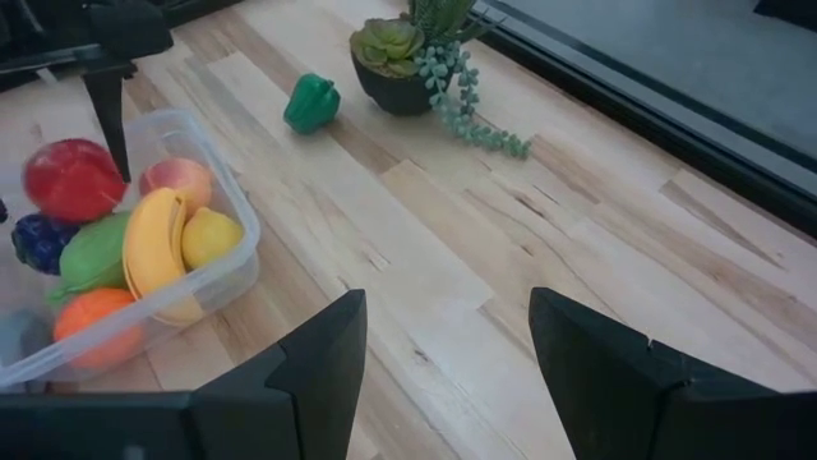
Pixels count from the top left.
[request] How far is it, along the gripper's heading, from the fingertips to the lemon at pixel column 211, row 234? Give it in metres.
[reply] 0.177
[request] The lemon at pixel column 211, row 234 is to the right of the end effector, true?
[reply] No
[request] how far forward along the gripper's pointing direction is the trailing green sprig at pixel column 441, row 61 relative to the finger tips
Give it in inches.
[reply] 11.9
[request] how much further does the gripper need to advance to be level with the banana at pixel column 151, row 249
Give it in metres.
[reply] 0.152
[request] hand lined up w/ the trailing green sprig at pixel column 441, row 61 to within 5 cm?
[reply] No
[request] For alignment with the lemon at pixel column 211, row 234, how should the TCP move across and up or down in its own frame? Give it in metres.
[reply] 0.152 to the left, 0.048 down
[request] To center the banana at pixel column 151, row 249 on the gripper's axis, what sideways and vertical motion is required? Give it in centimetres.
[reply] 18.0 to the left, 4.9 down
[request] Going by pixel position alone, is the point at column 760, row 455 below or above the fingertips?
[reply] Below
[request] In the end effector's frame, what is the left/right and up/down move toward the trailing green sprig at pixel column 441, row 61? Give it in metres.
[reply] 0.017 to the right, 0.069 up
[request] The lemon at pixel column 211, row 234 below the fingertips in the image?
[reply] No
